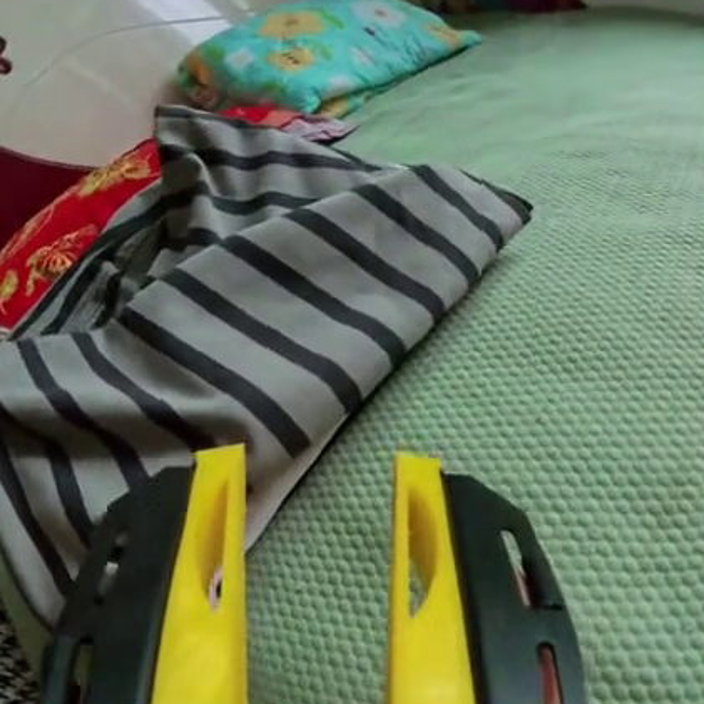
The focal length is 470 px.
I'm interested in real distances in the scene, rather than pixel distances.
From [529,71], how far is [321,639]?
2.406 feet

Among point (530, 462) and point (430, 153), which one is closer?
point (530, 462)

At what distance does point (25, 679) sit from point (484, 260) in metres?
0.661

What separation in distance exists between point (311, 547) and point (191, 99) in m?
0.855

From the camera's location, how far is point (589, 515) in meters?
0.155

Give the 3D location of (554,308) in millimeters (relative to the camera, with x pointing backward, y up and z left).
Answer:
(-235, 26, -104)

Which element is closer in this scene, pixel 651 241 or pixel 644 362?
pixel 644 362

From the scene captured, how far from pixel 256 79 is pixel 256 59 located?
49 mm

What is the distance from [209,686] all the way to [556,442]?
0.166m

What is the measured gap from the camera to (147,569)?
0.073m

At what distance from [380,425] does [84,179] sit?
60.5cm

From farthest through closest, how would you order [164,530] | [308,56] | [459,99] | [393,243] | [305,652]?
[308,56], [459,99], [393,243], [305,652], [164,530]

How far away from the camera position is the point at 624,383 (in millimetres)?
189

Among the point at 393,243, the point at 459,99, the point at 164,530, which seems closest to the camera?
the point at 164,530

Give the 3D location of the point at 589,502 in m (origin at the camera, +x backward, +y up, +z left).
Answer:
(-0.158, -0.053, -0.091)

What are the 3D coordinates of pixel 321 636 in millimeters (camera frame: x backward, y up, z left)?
(-161, -111, 11)

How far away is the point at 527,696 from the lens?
0.054 m

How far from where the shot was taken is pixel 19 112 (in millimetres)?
612

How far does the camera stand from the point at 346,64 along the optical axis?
0.699 m

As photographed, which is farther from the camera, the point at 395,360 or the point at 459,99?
the point at 459,99

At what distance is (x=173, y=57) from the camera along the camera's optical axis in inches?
30.50

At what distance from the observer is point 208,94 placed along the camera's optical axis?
751mm

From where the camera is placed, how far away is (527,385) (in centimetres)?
20.8
